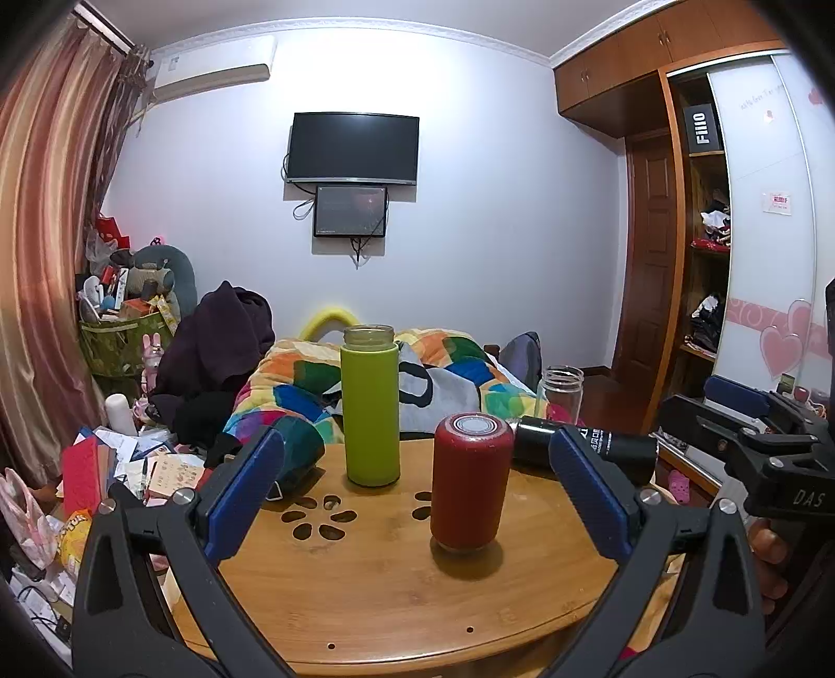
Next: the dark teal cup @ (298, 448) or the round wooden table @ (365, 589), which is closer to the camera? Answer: the round wooden table
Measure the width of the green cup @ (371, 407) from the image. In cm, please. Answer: 6.1 cm
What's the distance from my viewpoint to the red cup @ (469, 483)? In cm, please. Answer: 21.3 cm
